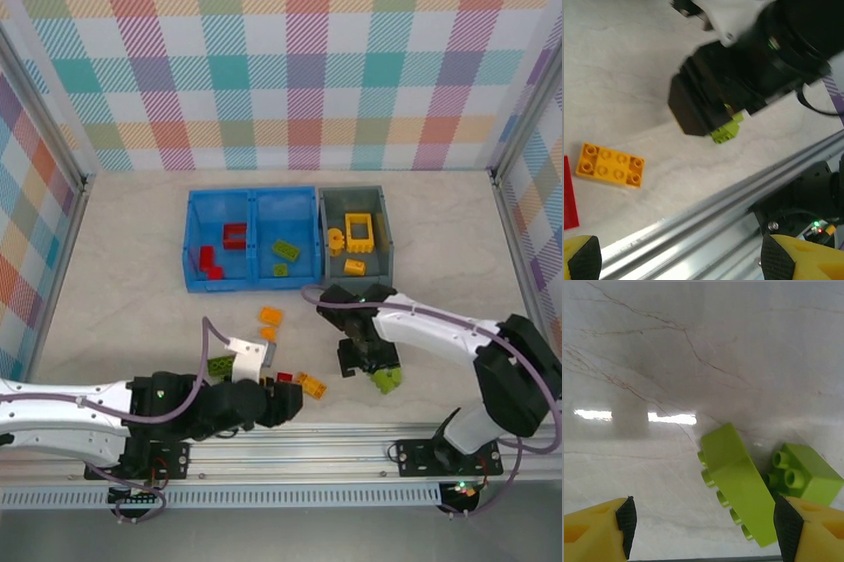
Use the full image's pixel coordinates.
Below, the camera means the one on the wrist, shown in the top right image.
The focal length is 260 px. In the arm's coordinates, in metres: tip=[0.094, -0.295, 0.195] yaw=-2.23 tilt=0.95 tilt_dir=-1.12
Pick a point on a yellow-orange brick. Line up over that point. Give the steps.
Yellow-orange brick: pixel (610, 164)
Spot straight below the gripper: (574, 250)
Offset right in the picture ≈ 0.020 m
Offset up in the picture ≈ 0.077 m
Picture right, in the arm's axes = (cos(yaw), sin(yaw)) = (cos(-2.23), sin(-2.23)) = (-0.612, -0.790)
Picture up, in the arm's axes = (-sin(yaw), cos(yaw)) = (0.790, -0.612)
Move = offset right × picture right + offset up × picture up = 0.020 × (-0.612, -0.790) + 0.077 × (0.790, -0.612) = (0.049, -0.063) m
New position = tip + move = (0.094, -0.295) + (0.049, -0.063) = (0.143, -0.358) m
Distance to move = √(0.049² + (-0.063)²) = 0.080 m
Lined up to begin with (within 0.02 m)? 0.080 ≥ 0.02, so no
